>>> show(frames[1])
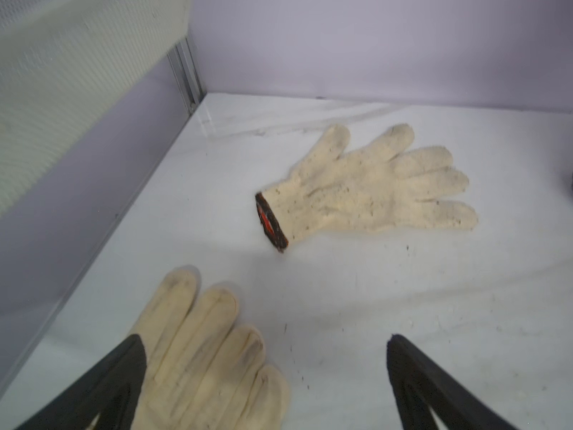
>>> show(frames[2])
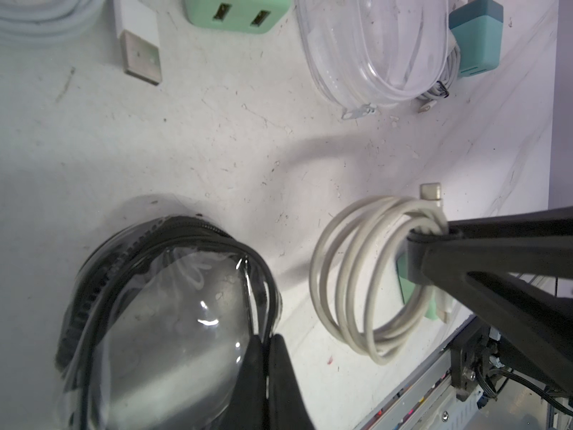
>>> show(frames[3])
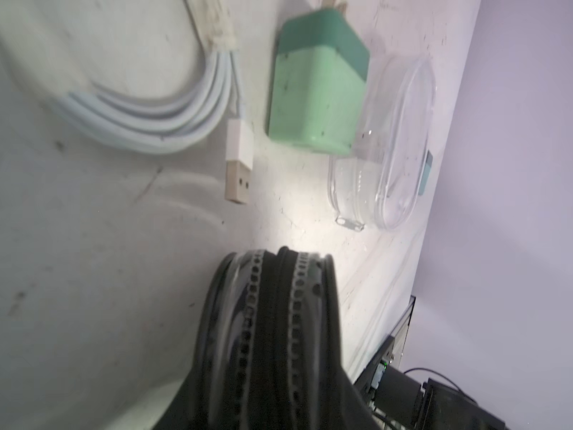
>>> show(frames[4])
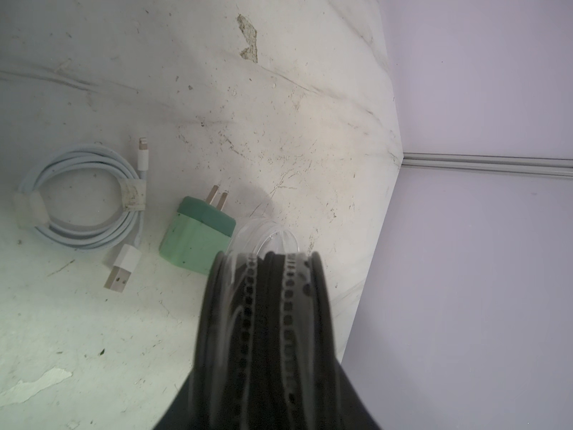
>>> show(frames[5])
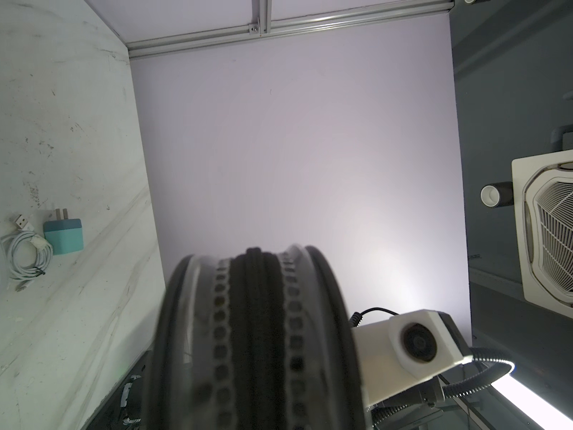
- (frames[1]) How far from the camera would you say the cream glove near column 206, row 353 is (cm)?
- Approx. 18.0 centimeters
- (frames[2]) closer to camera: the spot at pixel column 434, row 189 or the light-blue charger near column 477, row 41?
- The spot at pixel column 434, row 189
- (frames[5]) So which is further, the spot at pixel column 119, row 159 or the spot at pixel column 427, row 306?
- The spot at pixel column 427, row 306
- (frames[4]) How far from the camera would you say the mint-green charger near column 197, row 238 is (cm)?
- Approx. 16.5 centimeters
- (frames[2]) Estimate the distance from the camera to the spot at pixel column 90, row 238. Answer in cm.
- Approx. 8.8 centimeters
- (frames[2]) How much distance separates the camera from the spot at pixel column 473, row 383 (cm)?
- Approx. 29.4 centimeters
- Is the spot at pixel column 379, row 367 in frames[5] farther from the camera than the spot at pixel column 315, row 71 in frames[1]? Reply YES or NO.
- NO
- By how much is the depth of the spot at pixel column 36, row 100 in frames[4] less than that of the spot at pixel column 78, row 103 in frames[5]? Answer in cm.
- 30.6 centimeters
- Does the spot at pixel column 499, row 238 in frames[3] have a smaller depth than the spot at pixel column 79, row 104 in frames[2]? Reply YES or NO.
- NO
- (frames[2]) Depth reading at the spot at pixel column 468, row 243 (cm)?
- Approx. 10.5 centimeters
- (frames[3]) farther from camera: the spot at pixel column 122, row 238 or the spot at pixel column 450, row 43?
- The spot at pixel column 450, row 43
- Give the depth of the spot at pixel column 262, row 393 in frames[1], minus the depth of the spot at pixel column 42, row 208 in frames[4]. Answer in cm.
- 5.5 centimeters
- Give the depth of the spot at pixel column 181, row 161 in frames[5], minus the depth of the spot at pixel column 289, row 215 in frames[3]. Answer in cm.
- 58.0 centimeters
